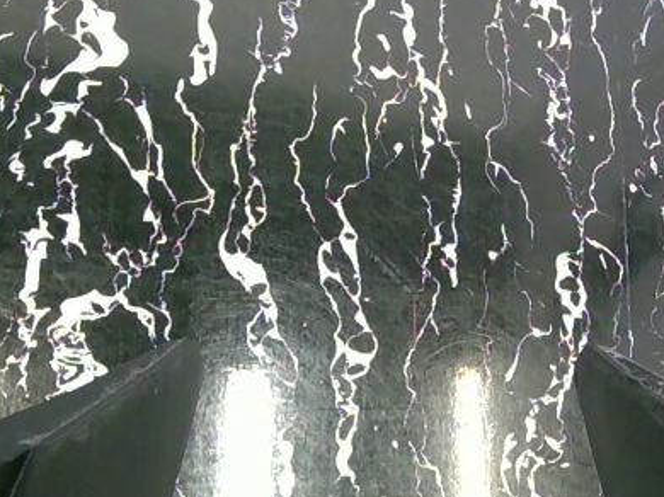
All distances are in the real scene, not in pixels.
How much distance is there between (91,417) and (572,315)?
0.382 meters

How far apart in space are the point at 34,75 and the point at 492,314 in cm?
28.4

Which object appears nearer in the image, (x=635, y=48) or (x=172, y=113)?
(x=172, y=113)

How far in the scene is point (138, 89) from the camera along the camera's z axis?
1.178 ft

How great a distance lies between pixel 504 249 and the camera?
41.9 centimetres

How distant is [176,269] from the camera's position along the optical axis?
13.73 inches

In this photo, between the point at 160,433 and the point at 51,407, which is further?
the point at 160,433

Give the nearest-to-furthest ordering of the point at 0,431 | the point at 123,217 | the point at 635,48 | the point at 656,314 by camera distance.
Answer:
the point at 0,431 < the point at 123,217 < the point at 656,314 < the point at 635,48

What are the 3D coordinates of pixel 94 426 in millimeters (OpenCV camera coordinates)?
(-35, 26, 101)

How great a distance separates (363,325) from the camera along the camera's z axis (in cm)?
37.7

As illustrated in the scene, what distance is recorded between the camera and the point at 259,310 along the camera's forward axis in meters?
0.359

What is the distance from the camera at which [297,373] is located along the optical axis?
0.360 m

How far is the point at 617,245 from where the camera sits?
0.451m

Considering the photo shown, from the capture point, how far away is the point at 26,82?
1.119 feet

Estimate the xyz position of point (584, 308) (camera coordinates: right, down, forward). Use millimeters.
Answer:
(170, 41, 431)

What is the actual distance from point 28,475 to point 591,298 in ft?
1.350

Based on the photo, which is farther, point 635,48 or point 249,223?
point 635,48

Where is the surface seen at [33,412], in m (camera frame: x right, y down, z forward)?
(-0.042, 0.024, 0.098)

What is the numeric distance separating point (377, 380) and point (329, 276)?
0.213 feet

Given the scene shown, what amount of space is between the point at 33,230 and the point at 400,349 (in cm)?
20.1

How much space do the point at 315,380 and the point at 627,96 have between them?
317 millimetres

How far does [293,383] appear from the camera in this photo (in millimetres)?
359

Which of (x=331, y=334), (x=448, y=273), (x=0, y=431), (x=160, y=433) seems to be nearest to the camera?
(x=0, y=431)
